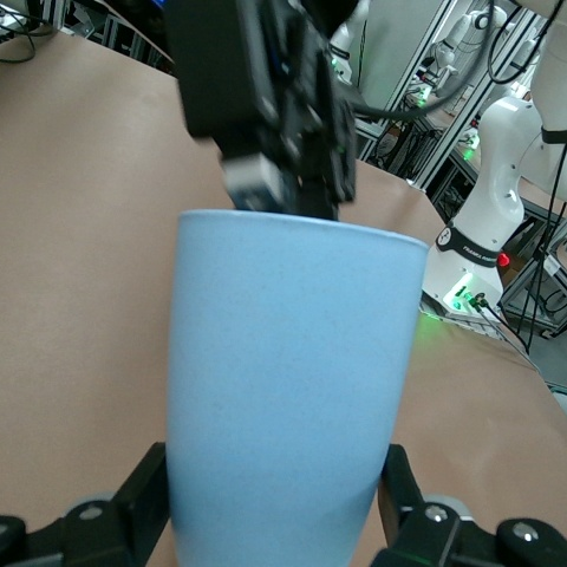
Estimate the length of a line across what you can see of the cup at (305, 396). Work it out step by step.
True size ≈ 6.5 cm
Edge pixels: (169, 385), (398, 405)
Size in the image = √((398 - 169)² + (405 - 385)²) = 230 px
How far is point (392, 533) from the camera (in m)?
0.125
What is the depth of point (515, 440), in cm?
71.3
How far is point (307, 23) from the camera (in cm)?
23.4
